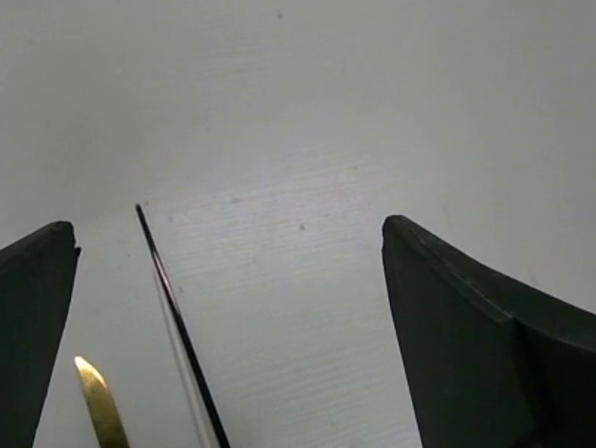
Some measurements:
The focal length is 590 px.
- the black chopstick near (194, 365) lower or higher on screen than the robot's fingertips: Lower.
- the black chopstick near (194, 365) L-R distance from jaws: Left: 0.03 metres.
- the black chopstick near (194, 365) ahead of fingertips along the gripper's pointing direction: 0.05 metres.
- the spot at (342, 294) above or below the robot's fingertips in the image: Below.
